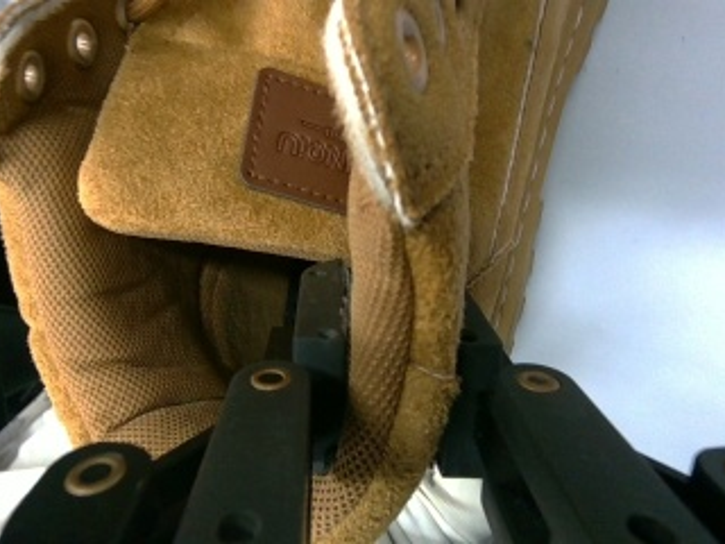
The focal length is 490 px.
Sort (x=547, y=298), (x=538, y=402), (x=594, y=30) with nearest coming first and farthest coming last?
1. (x=538, y=402)
2. (x=594, y=30)
3. (x=547, y=298)

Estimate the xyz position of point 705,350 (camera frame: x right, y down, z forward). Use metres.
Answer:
(0.124, 0.028, 0.185)

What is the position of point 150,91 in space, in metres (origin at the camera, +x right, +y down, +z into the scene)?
(-0.068, -0.058, 0.153)

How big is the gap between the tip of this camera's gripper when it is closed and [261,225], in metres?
0.036

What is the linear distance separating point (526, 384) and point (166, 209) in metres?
0.117

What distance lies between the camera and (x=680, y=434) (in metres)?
0.195

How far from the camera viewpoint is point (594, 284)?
199 mm

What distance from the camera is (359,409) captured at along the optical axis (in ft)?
0.253

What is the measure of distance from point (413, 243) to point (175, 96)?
0.388ft

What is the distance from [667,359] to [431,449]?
0.155 meters

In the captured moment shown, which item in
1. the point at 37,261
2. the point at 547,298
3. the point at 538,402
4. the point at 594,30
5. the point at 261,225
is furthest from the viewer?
the point at 547,298

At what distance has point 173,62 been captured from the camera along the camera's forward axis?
156 mm

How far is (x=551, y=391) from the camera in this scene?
7.2cm

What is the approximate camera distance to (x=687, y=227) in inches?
7.06

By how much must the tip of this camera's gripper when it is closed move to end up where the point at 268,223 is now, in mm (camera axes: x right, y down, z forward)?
(-27, -19, 13)

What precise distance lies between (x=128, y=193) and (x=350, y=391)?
0.105 meters

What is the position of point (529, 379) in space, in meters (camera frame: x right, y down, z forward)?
(0.025, 0.016, 0.075)

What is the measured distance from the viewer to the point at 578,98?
0.186 metres

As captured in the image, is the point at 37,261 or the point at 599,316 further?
the point at 599,316

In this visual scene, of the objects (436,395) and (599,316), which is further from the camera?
(599,316)

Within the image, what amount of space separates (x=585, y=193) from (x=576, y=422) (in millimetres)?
149

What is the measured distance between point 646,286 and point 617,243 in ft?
0.063

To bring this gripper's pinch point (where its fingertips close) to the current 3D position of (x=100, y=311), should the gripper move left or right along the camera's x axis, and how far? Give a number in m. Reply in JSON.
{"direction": "left", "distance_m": 0.070}

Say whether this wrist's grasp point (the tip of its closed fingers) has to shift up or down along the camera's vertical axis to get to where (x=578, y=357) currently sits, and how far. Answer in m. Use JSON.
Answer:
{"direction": "down", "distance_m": 0.029}

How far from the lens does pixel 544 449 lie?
0.060 meters

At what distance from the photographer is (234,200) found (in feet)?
0.481

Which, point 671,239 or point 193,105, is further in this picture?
point 671,239
